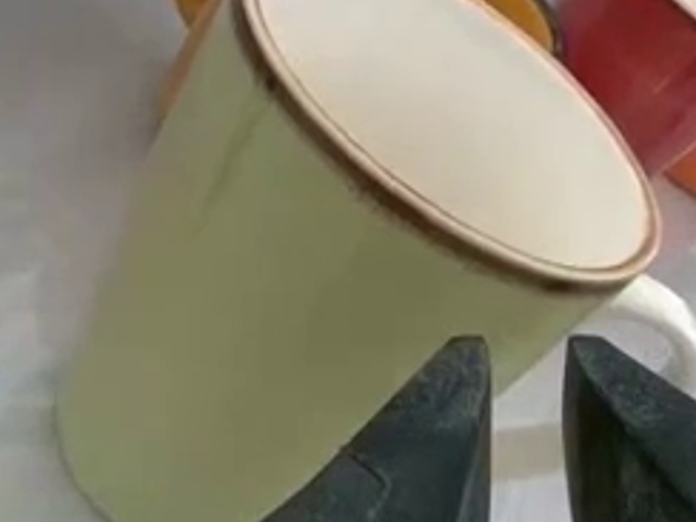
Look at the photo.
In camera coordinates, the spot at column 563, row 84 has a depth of 21 cm.
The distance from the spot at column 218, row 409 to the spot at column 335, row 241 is 5 cm.
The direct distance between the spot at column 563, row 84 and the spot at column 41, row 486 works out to 15 cm.
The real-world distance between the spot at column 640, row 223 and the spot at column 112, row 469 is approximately 13 cm.
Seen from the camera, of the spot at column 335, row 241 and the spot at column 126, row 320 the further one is the spot at column 126, row 320.
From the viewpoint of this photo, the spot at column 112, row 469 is 21 cm away.
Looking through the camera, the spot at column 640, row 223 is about 18 cm away.
